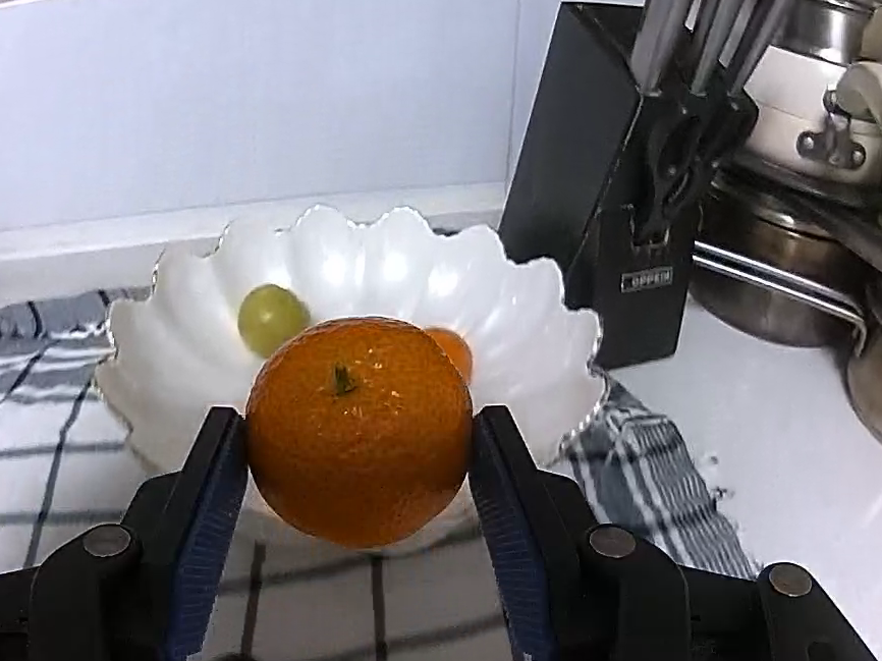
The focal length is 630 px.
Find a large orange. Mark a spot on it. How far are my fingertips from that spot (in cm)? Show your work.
Where the fingertips would meet: pixel (363, 426), depth ≈ 12.9 cm
Large orange: pixel (362, 408), depth ≈ 10.6 cm
Ahead = object depth − fingertip depth = 10.6 − 12.9 = -2.3 cm
Right of the fingertips ≈ 0.0 cm
Down from the fingertips ≈ -1.0 cm
Total distance = √(ahead² + right² + down²) = √((-2.3)² + 0.0² + (-1.0)²) = 2.5 cm
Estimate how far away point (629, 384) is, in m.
0.390
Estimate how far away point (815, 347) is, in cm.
40.7
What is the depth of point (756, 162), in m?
0.386
